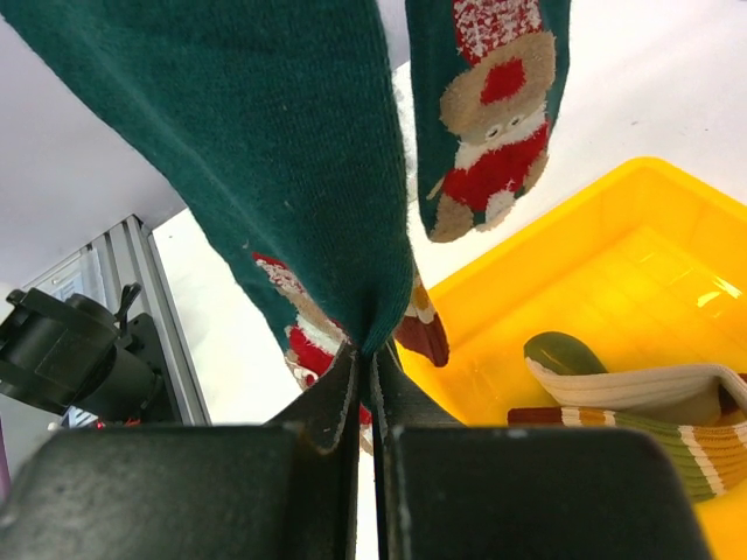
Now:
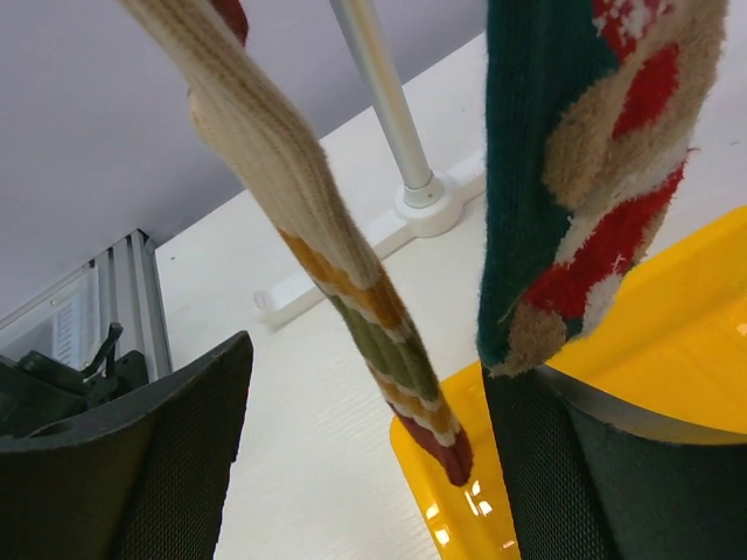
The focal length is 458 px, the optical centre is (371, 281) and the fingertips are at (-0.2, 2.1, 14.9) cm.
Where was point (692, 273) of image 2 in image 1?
[599, 211]
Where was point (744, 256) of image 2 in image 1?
[636, 197]
